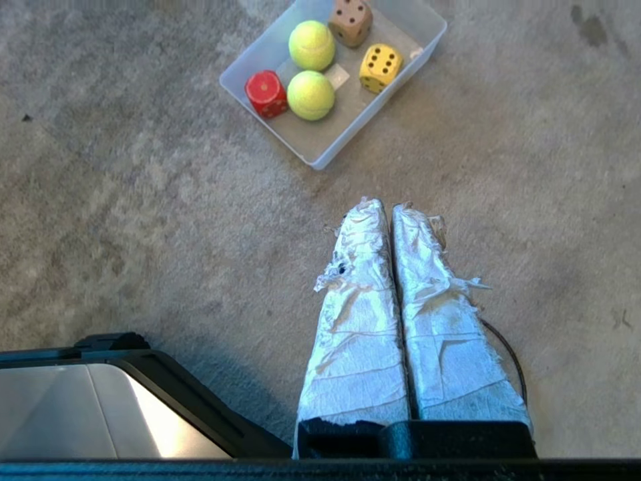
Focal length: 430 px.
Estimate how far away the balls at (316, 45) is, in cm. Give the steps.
True size ≈ 6.6 cm
Opposite edges: (289, 41), (335, 49)
Apparent size = sqrt((335 - 289)^2 + (49 - 41)^2) = 47 px
Distance = focal length * true size / apparent size = 430 * 6.6 / 47 = 60.4 cm
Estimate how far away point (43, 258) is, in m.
0.639
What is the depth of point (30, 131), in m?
0.657
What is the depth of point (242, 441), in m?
0.398
